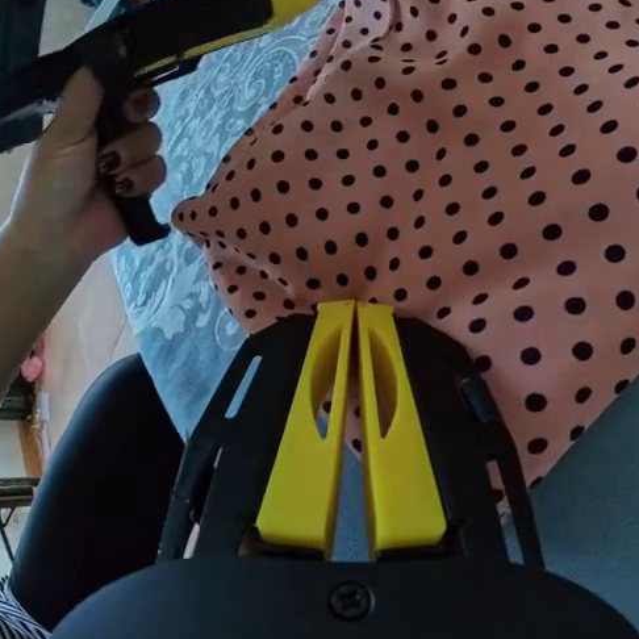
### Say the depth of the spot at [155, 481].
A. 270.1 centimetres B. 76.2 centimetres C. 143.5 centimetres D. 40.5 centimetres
D

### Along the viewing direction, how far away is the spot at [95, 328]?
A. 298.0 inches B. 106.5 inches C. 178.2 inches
B

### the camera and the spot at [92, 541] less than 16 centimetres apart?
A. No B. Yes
A

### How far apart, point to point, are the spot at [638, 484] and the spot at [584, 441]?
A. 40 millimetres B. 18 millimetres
A

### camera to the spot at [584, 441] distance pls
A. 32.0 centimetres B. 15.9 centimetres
B

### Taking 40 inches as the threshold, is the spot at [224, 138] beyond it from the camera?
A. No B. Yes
A

